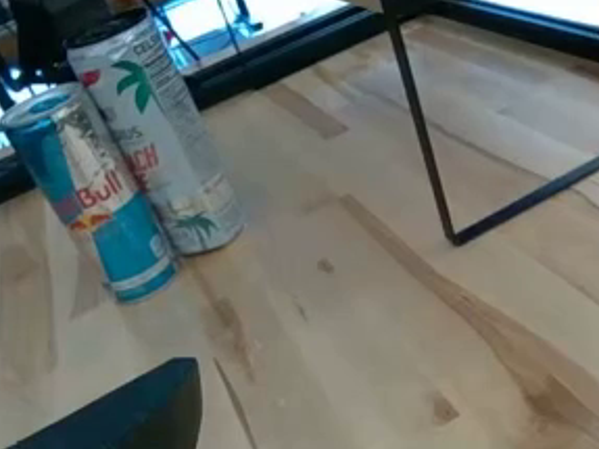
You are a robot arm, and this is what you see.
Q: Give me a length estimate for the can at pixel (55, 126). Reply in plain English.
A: About 14.0 cm, I think.
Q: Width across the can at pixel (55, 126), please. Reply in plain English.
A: Around 5.0 cm, I'd say.
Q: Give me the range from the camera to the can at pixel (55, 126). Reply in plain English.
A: The depth is 39.2 cm.
